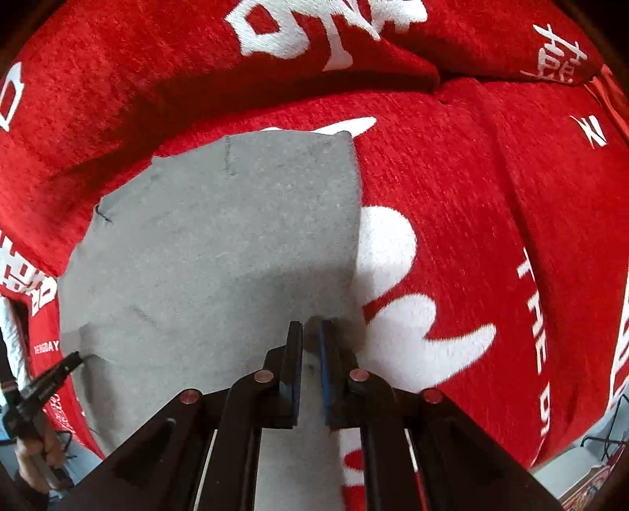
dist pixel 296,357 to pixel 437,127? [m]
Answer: 0.21m.
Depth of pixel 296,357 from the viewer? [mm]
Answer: 90mm.
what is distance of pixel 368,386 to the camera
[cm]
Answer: 7cm.
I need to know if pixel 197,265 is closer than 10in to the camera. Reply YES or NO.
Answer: YES.
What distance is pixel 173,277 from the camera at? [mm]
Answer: 173mm.
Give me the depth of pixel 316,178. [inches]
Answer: 6in.
